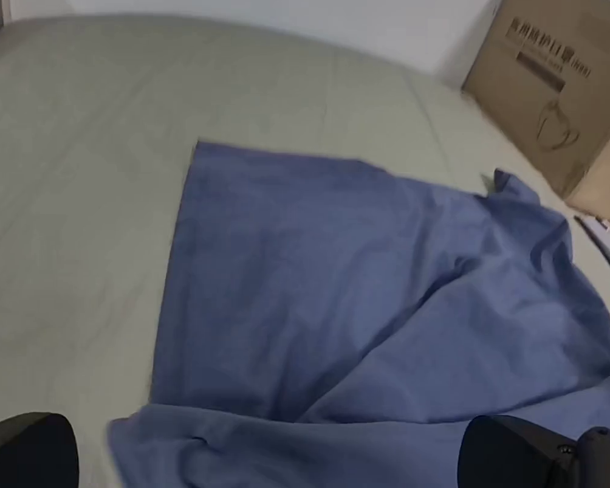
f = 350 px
Query: So is the point at (x=152, y=261) further from the camera than 4.2 inches, would you say?
Result: yes
Query: Camera distance of the point at (x=15, y=343)?
Result: 7.0 inches
Query: What is the depth value of the point at (x=418, y=333)?
Result: 10.9 inches
Query: How much larger is the depth of the point at (x=438, y=90) than that of the point at (x=530, y=377)?
Result: 24.0 inches
Query: Compute the depth of the point at (x=11, y=31) in camera coordinates.
Result: 22.7 inches
Query: The point at (x=112, y=7) is how far from the point at (x=530, y=377)?
Result: 47.4 inches
